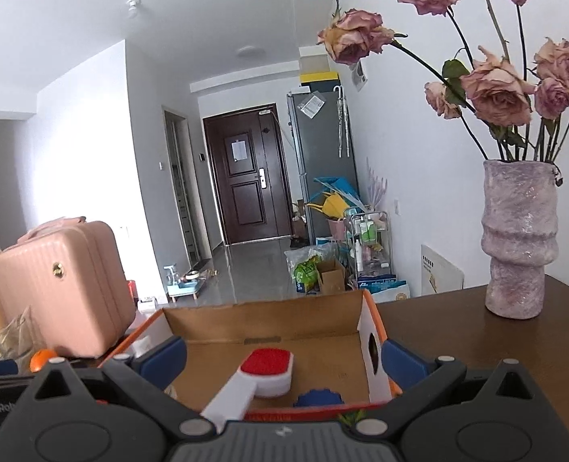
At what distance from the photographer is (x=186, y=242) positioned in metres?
3.567

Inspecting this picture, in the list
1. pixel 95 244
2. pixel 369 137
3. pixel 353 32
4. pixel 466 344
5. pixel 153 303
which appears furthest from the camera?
pixel 153 303

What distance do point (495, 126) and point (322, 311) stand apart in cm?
36.0

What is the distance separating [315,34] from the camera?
2.905 m

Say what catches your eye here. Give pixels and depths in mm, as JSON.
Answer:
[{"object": "red-and-white brush", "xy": [261, 371], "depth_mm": 267}, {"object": "vase", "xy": [519, 240], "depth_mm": 327}]

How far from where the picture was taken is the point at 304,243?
390.9cm

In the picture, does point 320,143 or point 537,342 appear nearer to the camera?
point 537,342

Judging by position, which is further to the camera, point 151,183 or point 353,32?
point 151,183

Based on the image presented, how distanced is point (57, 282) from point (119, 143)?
8.318ft

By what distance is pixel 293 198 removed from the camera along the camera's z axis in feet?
15.439

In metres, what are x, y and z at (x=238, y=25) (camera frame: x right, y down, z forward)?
(-0.480, -2.224, 2.628)

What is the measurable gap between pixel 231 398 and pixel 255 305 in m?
0.218

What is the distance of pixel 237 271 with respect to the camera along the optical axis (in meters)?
3.498

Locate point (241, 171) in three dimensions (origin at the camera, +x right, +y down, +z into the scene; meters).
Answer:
(-0.671, -0.952, 4.672)

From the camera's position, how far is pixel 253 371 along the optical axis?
267mm

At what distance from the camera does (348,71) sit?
2309mm

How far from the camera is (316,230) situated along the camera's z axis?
3.024 metres

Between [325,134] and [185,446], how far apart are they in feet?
9.824
